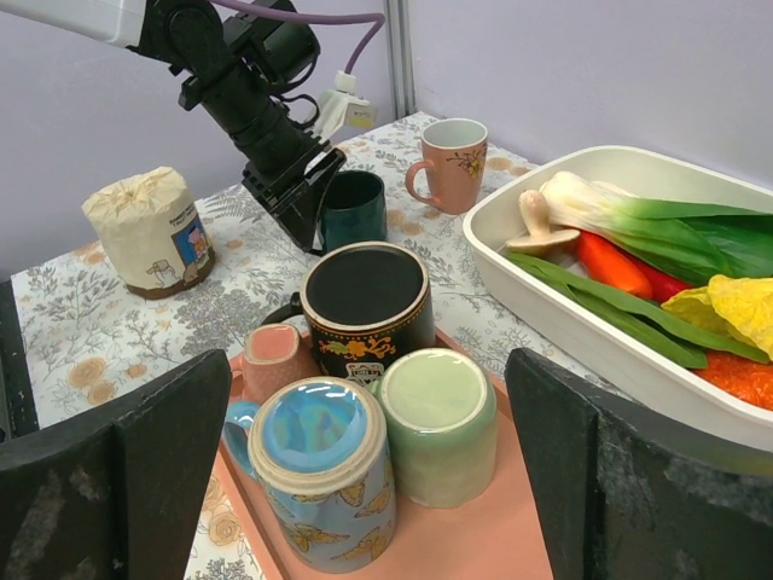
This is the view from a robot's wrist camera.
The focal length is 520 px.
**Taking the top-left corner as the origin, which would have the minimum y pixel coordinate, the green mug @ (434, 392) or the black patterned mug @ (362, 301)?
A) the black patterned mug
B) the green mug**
A)

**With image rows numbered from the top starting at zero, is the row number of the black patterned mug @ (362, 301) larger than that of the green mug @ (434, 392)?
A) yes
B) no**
B)

